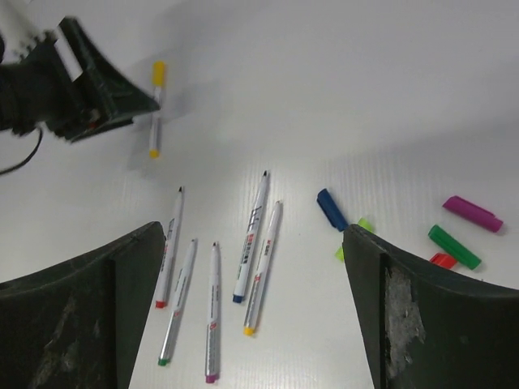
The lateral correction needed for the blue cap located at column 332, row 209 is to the right.
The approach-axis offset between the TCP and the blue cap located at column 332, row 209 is 9 centimeters.
